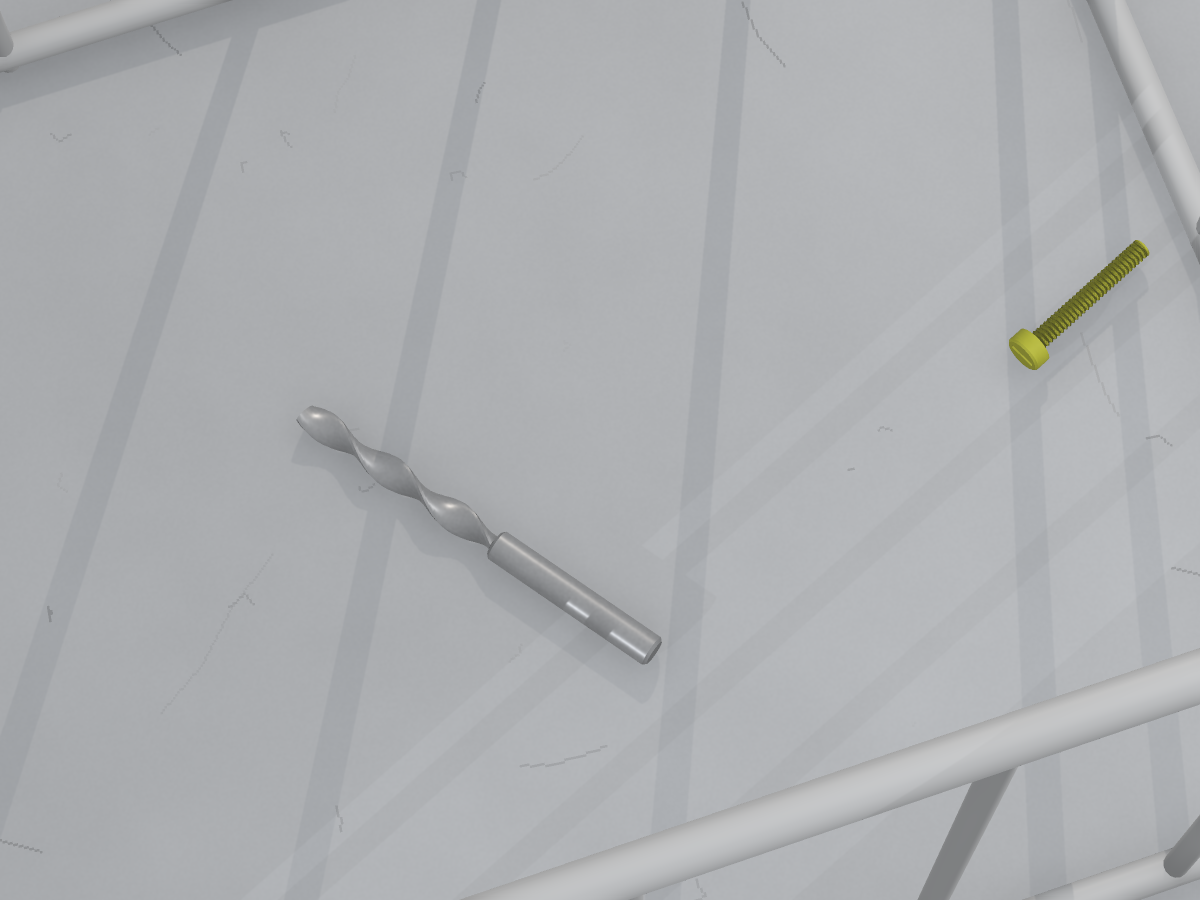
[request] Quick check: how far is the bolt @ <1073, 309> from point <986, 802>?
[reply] 19 centimeters
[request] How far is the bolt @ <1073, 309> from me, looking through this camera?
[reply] 61 centimeters
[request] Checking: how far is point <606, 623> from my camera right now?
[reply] 59 centimeters
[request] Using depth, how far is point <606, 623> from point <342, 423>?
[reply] 6 centimeters
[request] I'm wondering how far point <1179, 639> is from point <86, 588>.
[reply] 20 centimeters
